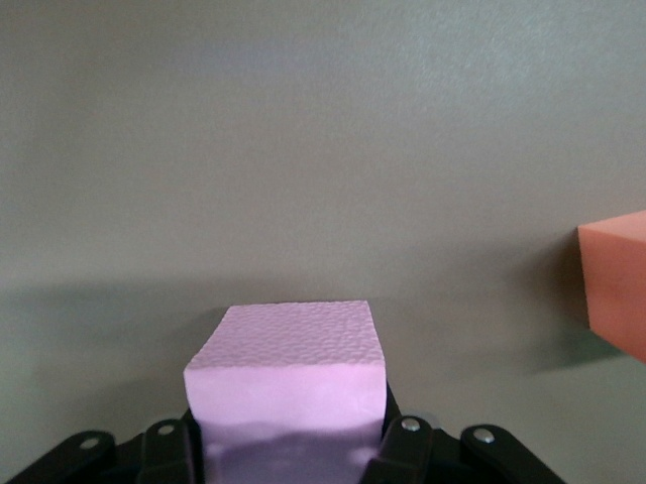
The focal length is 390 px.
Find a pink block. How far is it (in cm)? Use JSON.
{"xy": [286, 382], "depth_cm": 10.9}
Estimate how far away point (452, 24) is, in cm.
17.7
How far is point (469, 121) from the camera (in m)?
0.185
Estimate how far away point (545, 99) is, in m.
0.184
